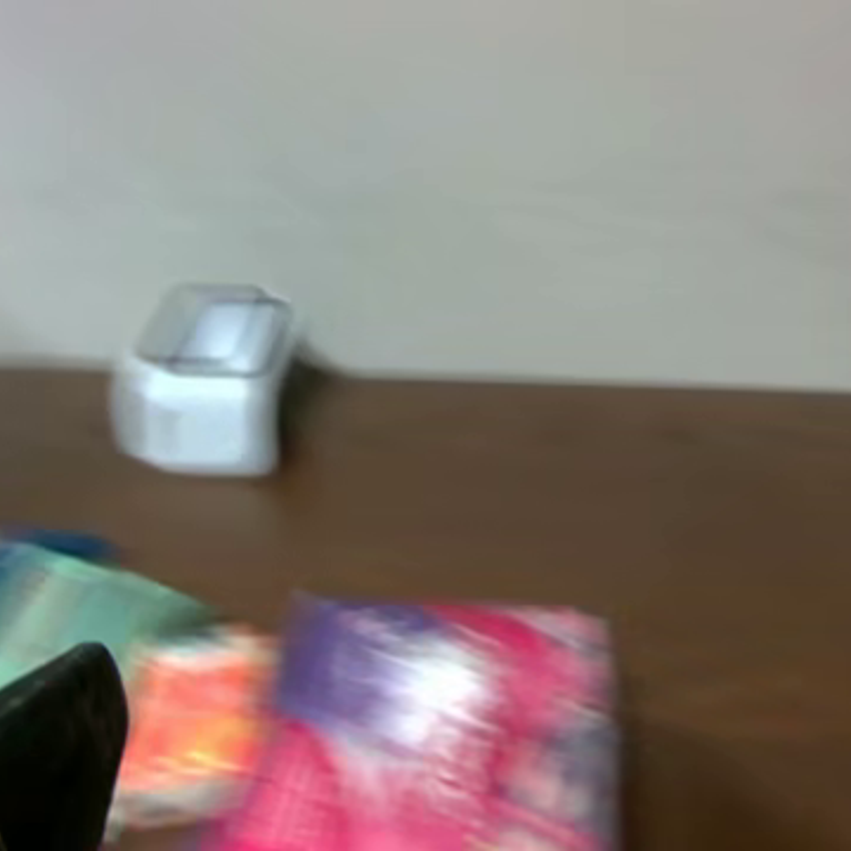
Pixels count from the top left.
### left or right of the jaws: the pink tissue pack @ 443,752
Left

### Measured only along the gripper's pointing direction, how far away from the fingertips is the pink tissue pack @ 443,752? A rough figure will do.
0.10 meters

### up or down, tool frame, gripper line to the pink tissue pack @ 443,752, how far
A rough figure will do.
Down by 0.12 meters

